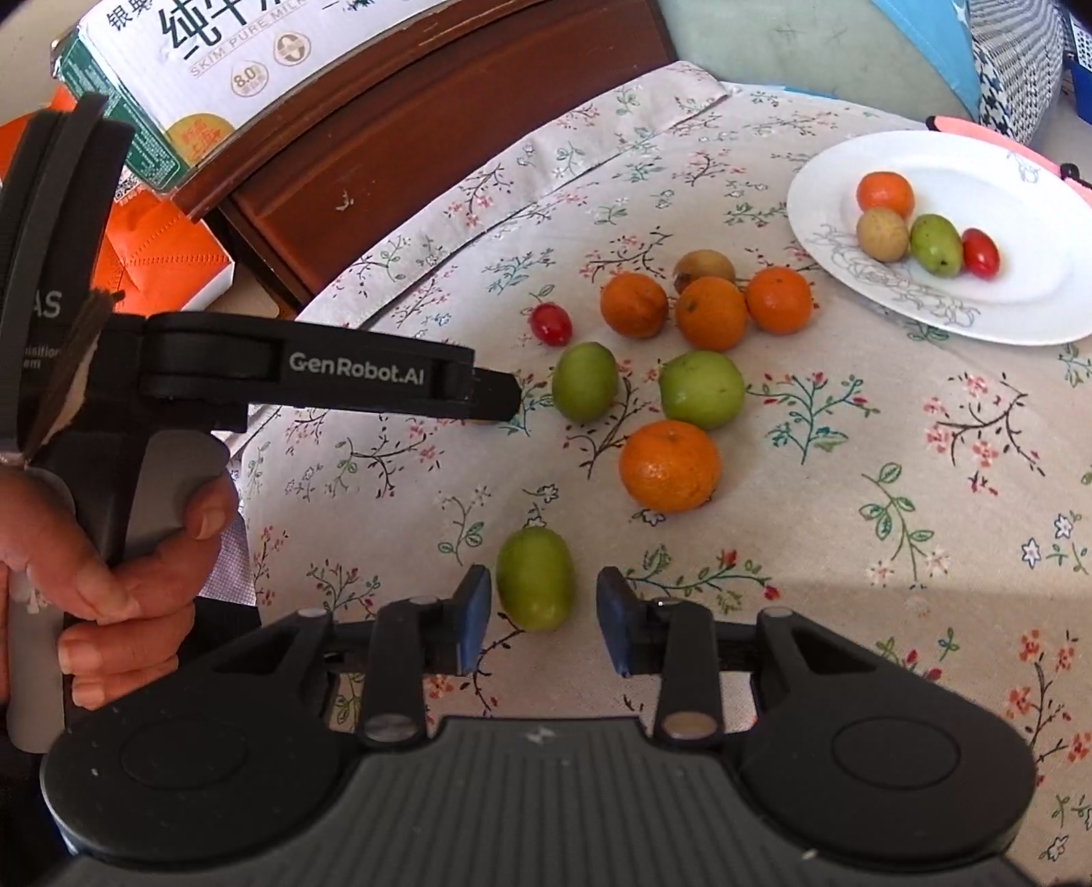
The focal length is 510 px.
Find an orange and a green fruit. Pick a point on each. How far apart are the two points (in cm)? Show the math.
Orange: pixel (669, 466), depth: about 16.4 cm
Green fruit: pixel (536, 574), depth: about 14.2 cm
Offset across the image: about 5.3 cm
Depth offset = 16.4 - 14.2 = 2.2 cm
Straight-line distance = sqrt(offset across the image^2 + depth offset^2) = sqrt(5.3^2 + 2.2^2) = 5.7 cm
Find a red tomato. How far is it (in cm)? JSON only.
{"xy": [551, 325], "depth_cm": 25.0}
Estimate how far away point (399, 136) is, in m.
0.33
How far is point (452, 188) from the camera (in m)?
0.36
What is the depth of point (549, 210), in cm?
35.2
